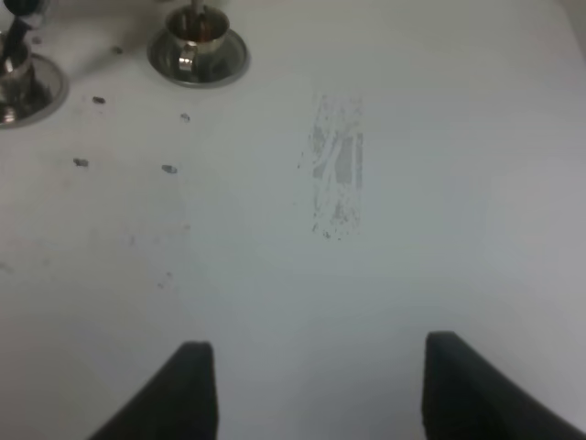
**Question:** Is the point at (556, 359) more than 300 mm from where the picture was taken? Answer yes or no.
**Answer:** yes

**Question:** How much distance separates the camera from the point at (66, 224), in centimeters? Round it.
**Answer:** Close to 44 cm.

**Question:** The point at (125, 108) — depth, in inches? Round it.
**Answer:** Depth: 21 in.

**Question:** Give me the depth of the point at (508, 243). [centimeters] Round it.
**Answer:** I'd say 47 cm.

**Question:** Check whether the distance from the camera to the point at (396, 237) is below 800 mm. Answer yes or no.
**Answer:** yes

